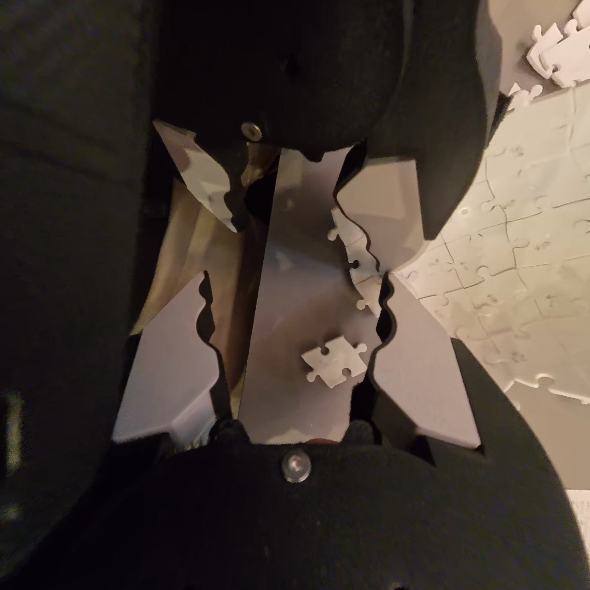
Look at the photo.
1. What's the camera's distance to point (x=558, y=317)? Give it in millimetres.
About 113 mm from the camera.
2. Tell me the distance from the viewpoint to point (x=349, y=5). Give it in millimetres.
About 37 mm.
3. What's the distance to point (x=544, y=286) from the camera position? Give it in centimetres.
The camera is 11.7 cm from point (x=544, y=286).
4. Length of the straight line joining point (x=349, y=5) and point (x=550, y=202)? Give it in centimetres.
Roughly 12.8 cm in a straight line.
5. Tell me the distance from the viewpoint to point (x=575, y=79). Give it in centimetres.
It's roughly 14.1 cm from the lens.
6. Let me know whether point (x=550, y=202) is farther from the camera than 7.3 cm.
Yes.
